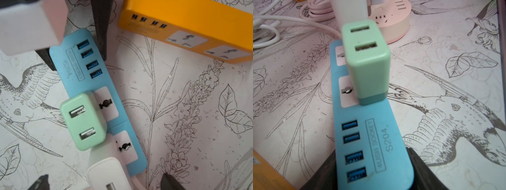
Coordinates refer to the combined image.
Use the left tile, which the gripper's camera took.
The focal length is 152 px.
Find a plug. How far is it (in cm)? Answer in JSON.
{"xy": [84, 121], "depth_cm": 12.5}
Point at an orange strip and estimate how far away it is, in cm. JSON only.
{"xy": [192, 17], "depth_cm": 14.7}
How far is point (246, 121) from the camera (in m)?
0.21
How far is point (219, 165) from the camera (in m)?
0.21
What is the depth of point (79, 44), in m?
0.16
